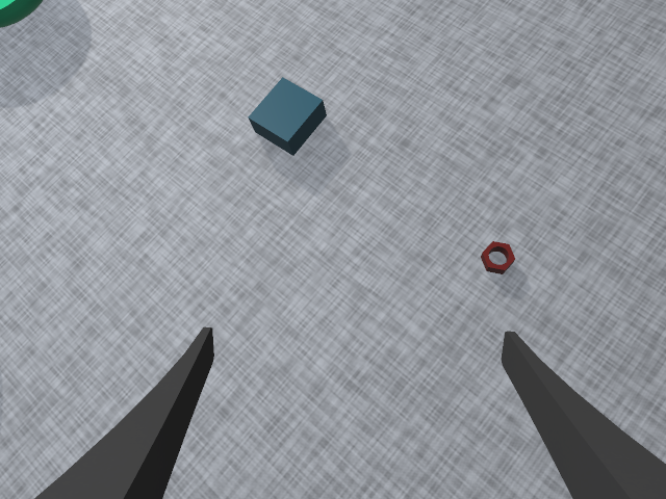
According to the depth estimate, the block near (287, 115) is 27.7 centimeters from the camera.
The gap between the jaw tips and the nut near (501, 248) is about 11.1 centimeters.
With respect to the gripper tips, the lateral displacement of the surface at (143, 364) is 9.9 centimeters to the left.
